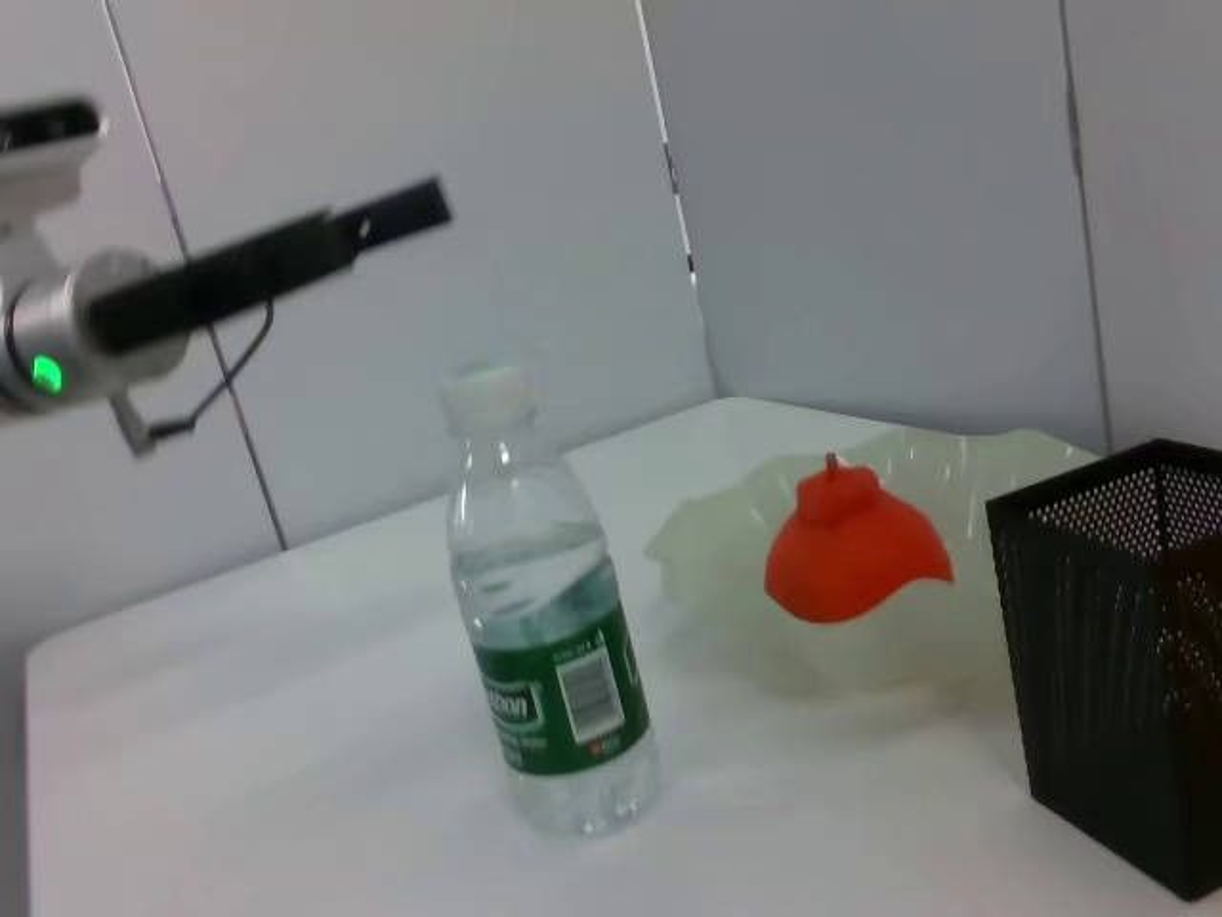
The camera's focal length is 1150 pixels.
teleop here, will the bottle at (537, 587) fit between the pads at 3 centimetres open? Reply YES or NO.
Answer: NO
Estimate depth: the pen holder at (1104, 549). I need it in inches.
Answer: 12.8
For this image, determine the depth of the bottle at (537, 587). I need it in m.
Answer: 0.416
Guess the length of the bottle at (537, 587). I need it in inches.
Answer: 7.1
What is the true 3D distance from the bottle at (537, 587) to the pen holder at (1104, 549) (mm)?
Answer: 190
